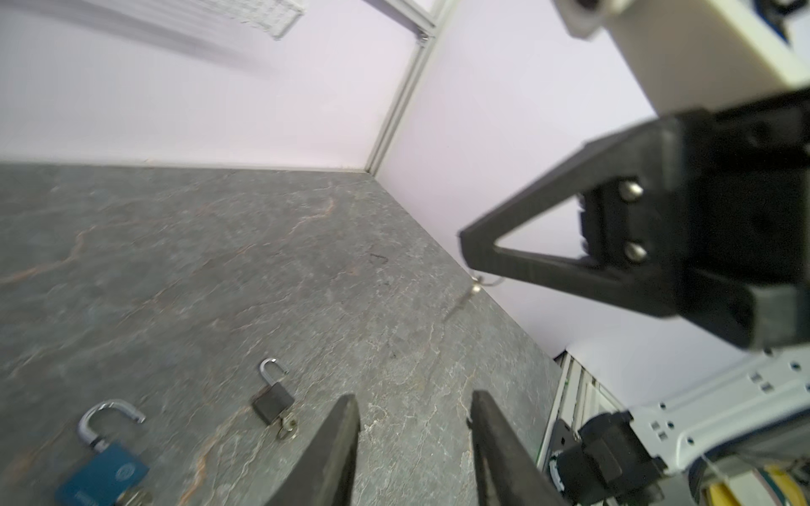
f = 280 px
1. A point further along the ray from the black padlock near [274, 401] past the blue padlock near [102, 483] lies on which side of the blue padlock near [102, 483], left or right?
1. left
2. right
1.
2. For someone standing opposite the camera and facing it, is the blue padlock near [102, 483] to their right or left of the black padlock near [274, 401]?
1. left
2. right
2.
